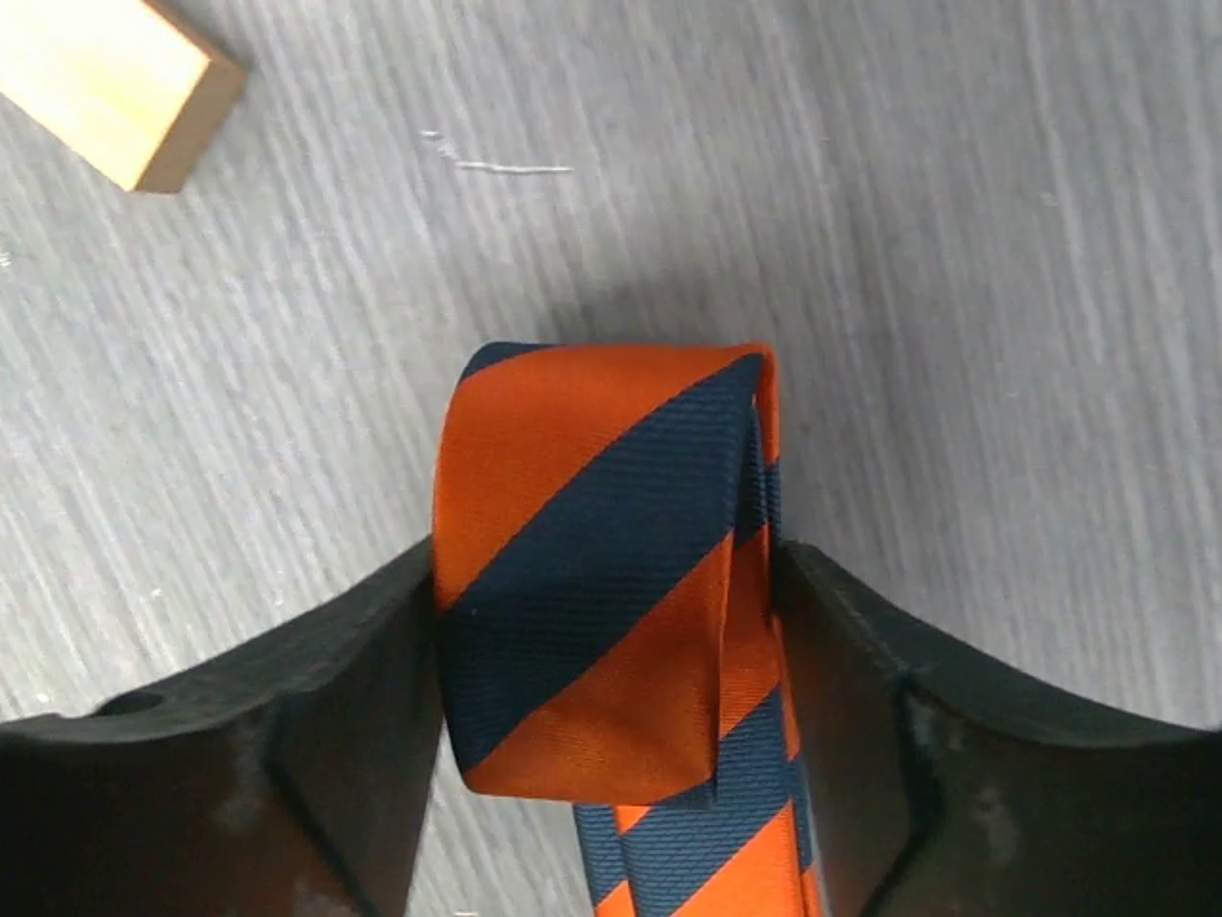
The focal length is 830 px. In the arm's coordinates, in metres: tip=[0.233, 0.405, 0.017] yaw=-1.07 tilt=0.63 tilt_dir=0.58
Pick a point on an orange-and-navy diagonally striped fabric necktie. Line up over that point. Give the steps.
Orange-and-navy diagonally striped fabric necktie: pixel (608, 507)
Spot straight below the gripper: (615, 554)
Offset right in the image ≈ 0.001 m
Offset up in the image ≈ 0.021 m
Image right, in the arm's axes = (cos(yaw), sin(yaw)) = (cos(-1.07), sin(-1.07)) = (0.480, -0.877)
Image up, in the arm's axes = (-sin(yaw), cos(yaw)) = (0.877, 0.480)
Move = offset right × image right + offset up × image up = 0.001 × (0.480, -0.877) + 0.021 × (0.877, 0.480) = (0.019, 0.009) m
New position = tip + move = (0.233, 0.405) + (0.019, 0.009) = (0.252, 0.414) m
Distance to move = √(0.019² + 0.009²) = 0.021 m
Lined up before moving (within 0.02 m)? 0.021 ≥ 0.02, so no
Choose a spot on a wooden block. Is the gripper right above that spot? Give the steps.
Wooden block: pixel (102, 65)
Spot straight below the gripper: (615, 554)
Offset right in the image ≈ -0.077 m
Offset up in the image ≈ 0.080 m
Image right, in the arm's axes = (cos(yaw), sin(yaw)) = (cos(-1.07), sin(-1.07)) = (0.480, -0.877)
Image up, in the arm's axes = (-sin(yaw), cos(yaw)) = (0.877, 0.480)
Move = offset right × image right + offset up × image up = -0.077 × (0.480, -0.877) + 0.080 × (0.877, 0.480) = (0.033, 0.106) m
New position = tip + move = (0.233, 0.405) + (0.033, 0.106) = (0.266, 0.511) m
Distance to move = √(0.033² + 0.106²) = 0.111 m
Lined up (within 0.02 m)? 0.111 ≥ 0.02, so no
